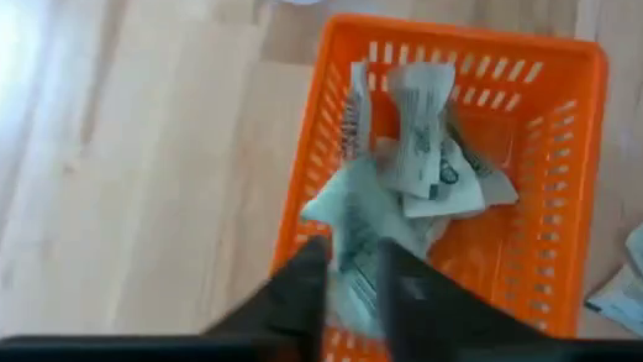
Operator: Figure out if the end effector must move up or down in its own image frame to point at the orange bin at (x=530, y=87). Tell me briefly.
Robot: That's a move up.
Operator: How far forward of the tool tip is the orange bin, along the tool axis? Report lengths in mm. Tell me briefly.
Robot: About 84 mm, forward only.
Operator: Should the TCP slide left or right to align with the orange bin? Tell me briefly.
Robot: My answer: right.
